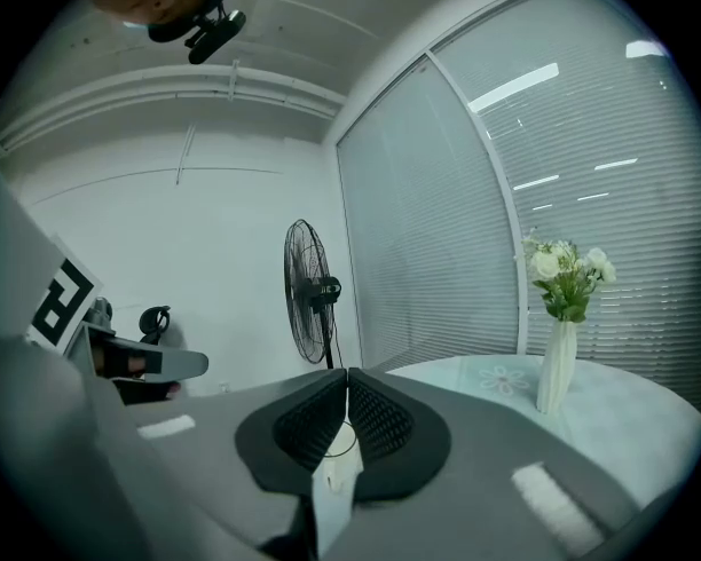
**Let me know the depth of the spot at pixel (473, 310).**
675 millimetres

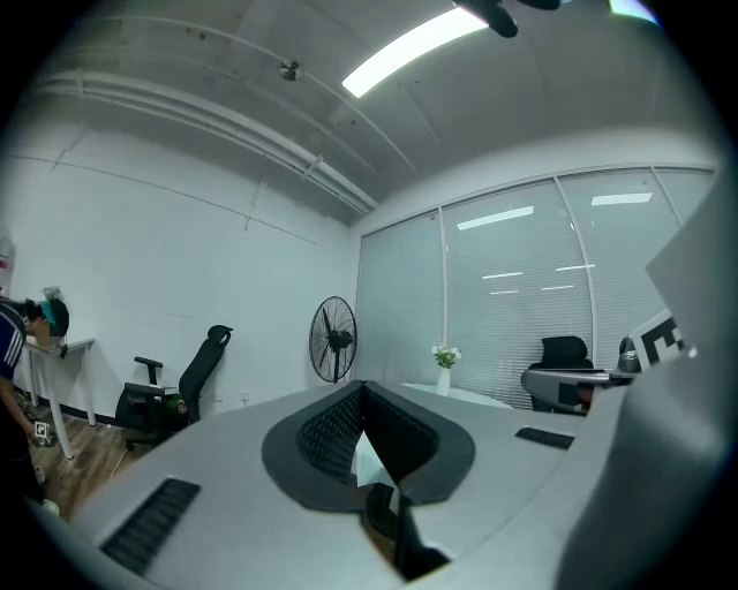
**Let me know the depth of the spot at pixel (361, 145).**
2103 millimetres

